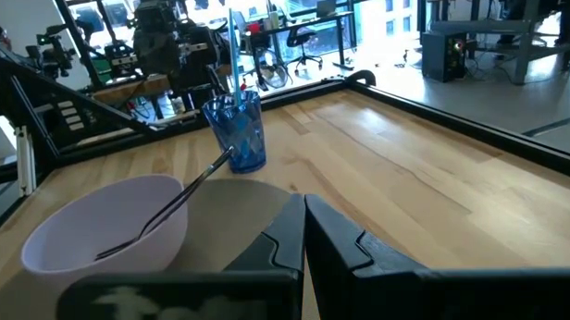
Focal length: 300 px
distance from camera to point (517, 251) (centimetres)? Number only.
26.9
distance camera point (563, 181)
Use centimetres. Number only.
33.1
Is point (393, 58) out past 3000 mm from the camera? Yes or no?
Yes.
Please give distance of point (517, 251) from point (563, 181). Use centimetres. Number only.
12.9
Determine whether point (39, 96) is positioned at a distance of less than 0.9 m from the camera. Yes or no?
Yes.
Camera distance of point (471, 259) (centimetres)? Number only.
27.0
